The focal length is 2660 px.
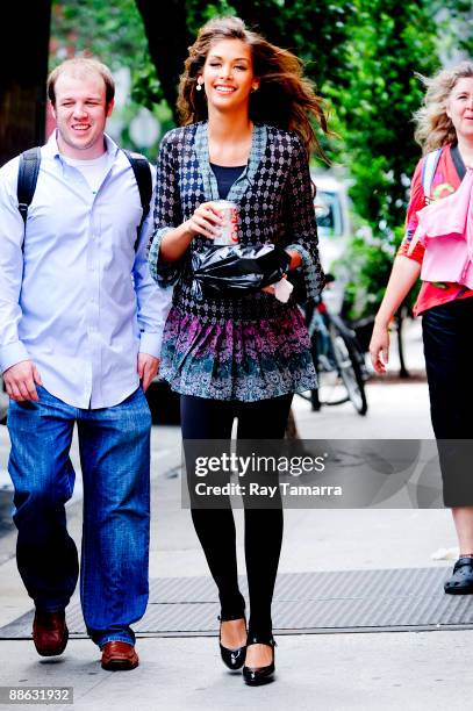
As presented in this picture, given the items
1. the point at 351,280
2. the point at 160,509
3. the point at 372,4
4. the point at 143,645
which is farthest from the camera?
the point at 351,280

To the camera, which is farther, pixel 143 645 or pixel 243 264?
pixel 143 645

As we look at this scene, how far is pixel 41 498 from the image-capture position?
8208 mm

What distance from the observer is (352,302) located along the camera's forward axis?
29.6 m

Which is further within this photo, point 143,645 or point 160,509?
point 160,509

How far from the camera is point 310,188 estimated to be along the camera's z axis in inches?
328

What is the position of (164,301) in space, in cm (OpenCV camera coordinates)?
(-24, -18, 867)

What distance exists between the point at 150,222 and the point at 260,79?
0.65m

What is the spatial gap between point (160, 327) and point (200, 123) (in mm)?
764

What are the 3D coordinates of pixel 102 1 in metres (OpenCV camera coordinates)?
(-1.87, -4.95, 37.19)

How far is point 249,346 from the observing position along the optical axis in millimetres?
8056

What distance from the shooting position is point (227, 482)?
8472 millimetres

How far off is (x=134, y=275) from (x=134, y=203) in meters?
0.33

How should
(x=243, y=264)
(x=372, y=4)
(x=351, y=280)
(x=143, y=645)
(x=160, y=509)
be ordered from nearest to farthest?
(x=243, y=264) < (x=143, y=645) < (x=160, y=509) < (x=372, y=4) < (x=351, y=280)

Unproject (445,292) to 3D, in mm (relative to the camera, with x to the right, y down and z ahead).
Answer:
(772, -234, 9796)

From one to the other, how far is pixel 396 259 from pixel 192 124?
2.02 metres

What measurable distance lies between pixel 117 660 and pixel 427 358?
2.32 meters

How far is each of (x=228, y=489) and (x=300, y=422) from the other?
42.2 feet

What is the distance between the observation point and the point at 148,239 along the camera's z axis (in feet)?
28.1

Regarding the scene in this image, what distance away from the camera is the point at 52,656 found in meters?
8.64

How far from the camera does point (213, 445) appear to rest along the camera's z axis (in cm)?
817

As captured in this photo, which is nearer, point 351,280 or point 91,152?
point 91,152

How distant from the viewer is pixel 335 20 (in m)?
18.3
